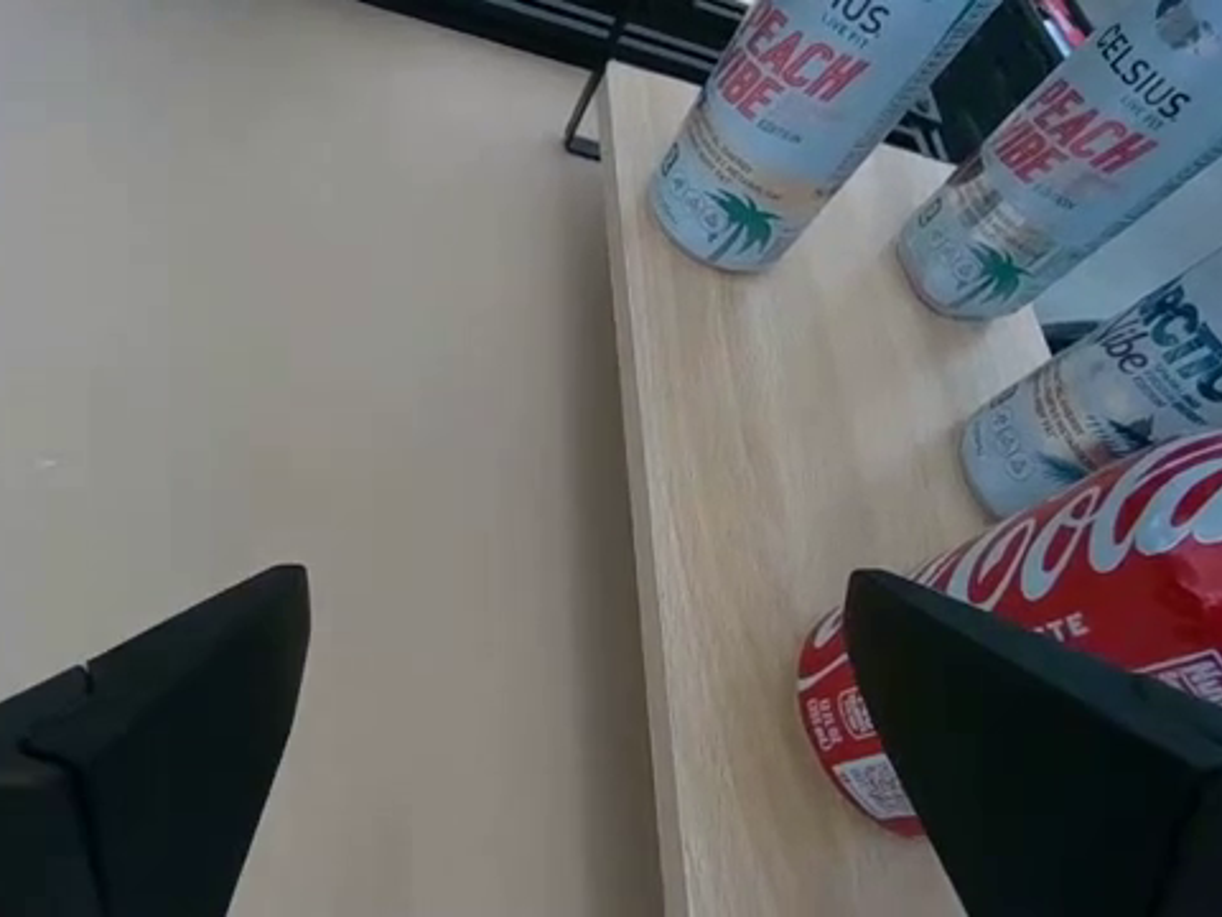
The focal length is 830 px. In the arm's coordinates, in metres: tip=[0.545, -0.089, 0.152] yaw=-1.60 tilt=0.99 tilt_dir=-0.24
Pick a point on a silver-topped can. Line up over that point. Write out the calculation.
Silver-topped can: at (1192, 365)
Where the gripper would land: (381, 813)
Gap right in the image ~ 0.188 m
Gap up in the image ~ 0.103 m
Image right, in the arm's axes = (cos(yaw), sin(yaw)) = (cos(-1.60), sin(-1.60)) = (-0.029, -1.000)
Image up, in the arm's axes = (-sin(yaw), cos(yaw)) = (1.000, -0.029)
Move = gap right * image right + gap up * image up = 0.188 * (-0.029, -1.000) + 0.103 * (1.000, -0.029) = (0.098, -0.191) m
Goal = tip + move = (0.545, -0.089) + (0.098, -0.191) = (0.643, -0.280) m
Length of the move = sqrt(0.098**2 + (-0.191)**2) = 0.215 m
Lined up already (within 0.02 m)? 0.215 >= 0.02, so no
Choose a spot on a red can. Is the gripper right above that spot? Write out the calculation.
Red can: at (1146, 569)
Where the gripper would land: (381, 813)
Gap right in the image ~ 0.100 m
Gap up in the image ~ 0.018 m
Image right, in the arm's axes = (cos(yaw), sin(yaw)) = (cos(-1.60), sin(-1.60)) = (-0.029, -1.000)
Image up, in the arm's axes = (-sin(yaw), cos(yaw)) = (1.000, -0.029)
Move = gap right * image right + gap up * image up = 0.100 * (-0.029, -1.000) + 0.018 * (1.000, -0.029) = (0.015, -0.101) m
Goal = tip + move = (0.545, -0.089) + (0.015, -0.101) = (0.560, -0.190) m
Length of the move = sqrt(0.015**2 + (-0.101)**2) = 0.102 m
Lined up (within 0.02 m)? 0.102 >= 0.02, so no
